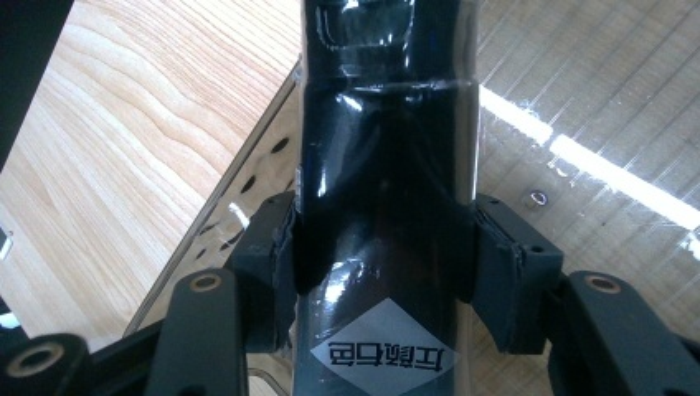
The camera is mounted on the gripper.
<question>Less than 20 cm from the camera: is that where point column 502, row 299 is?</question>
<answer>yes</answer>
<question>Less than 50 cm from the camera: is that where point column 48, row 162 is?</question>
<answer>yes</answer>
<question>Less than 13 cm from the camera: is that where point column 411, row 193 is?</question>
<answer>yes</answer>
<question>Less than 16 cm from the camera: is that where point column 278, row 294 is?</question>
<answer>yes</answer>
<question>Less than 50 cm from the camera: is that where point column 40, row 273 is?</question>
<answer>yes</answer>
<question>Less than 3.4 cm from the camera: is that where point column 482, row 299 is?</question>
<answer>no</answer>
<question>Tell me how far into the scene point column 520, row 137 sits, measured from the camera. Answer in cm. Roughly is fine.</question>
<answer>14 cm</answer>
